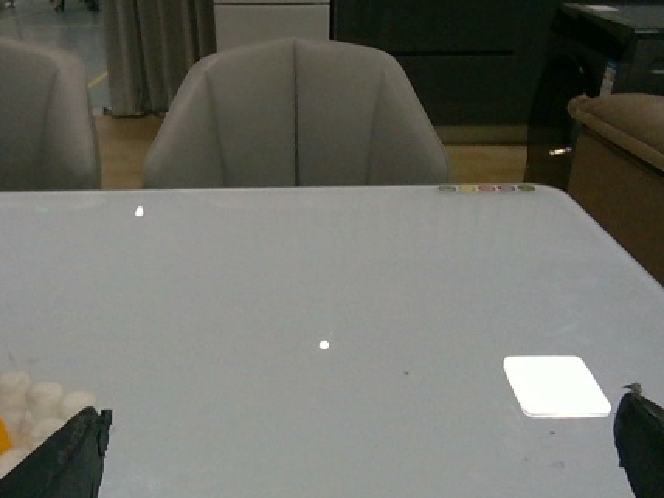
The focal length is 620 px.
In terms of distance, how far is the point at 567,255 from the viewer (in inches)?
28.67

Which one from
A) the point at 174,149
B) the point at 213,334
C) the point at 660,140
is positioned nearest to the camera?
the point at 213,334

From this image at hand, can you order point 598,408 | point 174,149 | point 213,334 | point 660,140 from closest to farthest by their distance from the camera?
point 598,408, point 213,334, point 174,149, point 660,140

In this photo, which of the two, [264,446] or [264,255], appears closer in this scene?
[264,446]

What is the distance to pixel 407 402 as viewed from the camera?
0.499 m

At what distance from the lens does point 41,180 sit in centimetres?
94.7

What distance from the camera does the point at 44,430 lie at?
0.406 m

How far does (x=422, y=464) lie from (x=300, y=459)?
0.287 ft

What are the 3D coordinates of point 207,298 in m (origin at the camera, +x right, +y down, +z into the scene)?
(-0.130, 0.052, 0.631)

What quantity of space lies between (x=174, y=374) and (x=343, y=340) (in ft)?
0.515

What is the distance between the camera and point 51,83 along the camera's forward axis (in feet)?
3.066

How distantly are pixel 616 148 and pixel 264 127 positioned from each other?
0.940 metres

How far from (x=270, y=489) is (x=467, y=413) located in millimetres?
170

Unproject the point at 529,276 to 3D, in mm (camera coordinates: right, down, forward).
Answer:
(212, 31, 683)

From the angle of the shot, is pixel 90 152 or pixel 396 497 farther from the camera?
pixel 90 152

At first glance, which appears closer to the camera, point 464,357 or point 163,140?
point 464,357

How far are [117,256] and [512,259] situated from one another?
45.6 centimetres

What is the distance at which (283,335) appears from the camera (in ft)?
1.889

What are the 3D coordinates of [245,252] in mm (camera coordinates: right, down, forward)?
(-102, 4, 724)

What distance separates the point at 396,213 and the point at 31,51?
621 millimetres

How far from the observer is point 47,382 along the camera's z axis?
0.460 metres

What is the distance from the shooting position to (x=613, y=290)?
2.165 ft

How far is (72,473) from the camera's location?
0.083 metres
